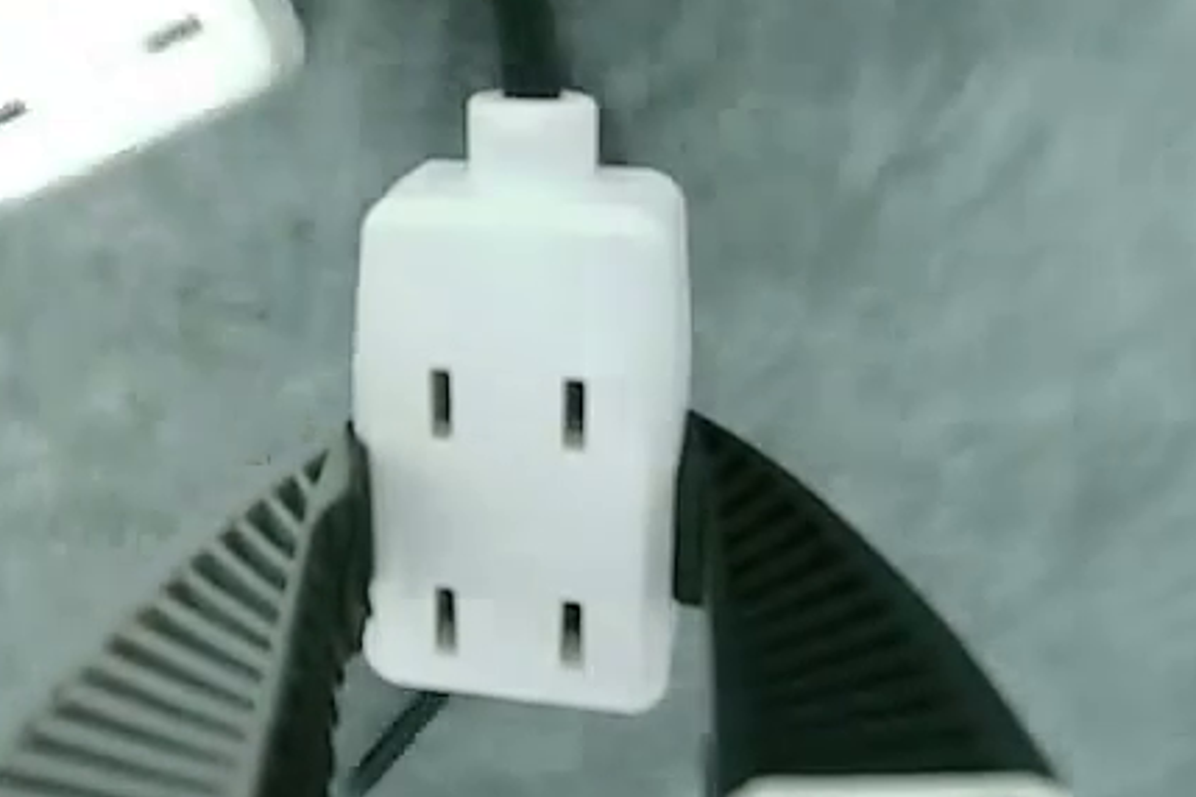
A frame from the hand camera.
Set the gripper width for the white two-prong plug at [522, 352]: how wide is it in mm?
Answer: 31 mm.
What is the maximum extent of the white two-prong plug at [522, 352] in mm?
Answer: 55 mm.
